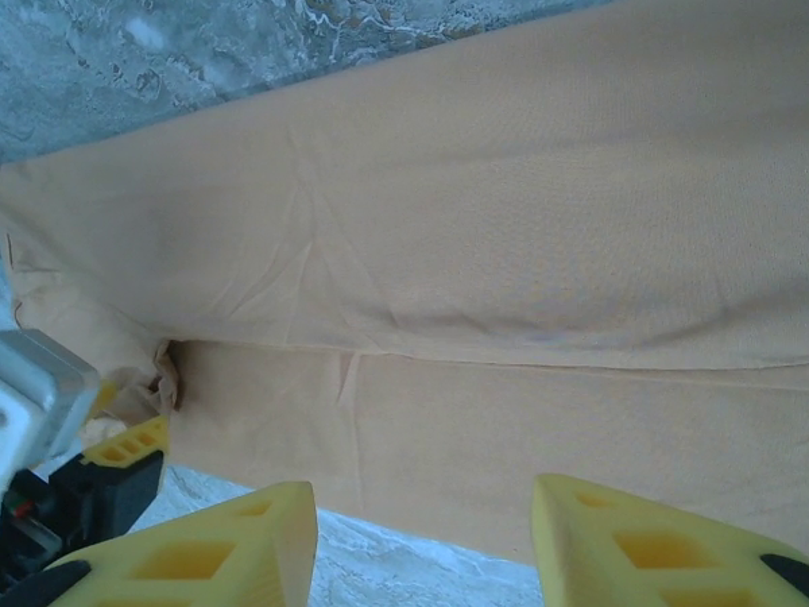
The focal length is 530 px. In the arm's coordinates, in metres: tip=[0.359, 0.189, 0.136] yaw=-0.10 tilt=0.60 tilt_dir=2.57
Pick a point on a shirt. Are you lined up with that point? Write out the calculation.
Shirt: at (523, 221)
Going straight down, the gripper lands at: (590, 347)
Error right in the image: about -0.026 m
Error up in the image: about 0.046 m
Image right, in the arm's axes = (cos(yaw), sin(yaw)) = (cos(-0.10), sin(-0.10)) = (0.995, -0.100)
Image up, in the arm's axes = (-sin(yaw), cos(yaw)) = (0.100, 0.995)
Move = error right * image right + error up * image up = -0.026 * (0.995, -0.100) + 0.046 * (0.100, 0.995) = (-0.021, 0.048) m
Goal = tip + move = (0.359, 0.189) + (-0.021, 0.048) = (0.338, 0.237) m
Length of the move = sqrt((-0.021)^2 + 0.048^2) = 0.052 m
Lined up (within 0.02 m)? 0.052 >= 0.02, so no
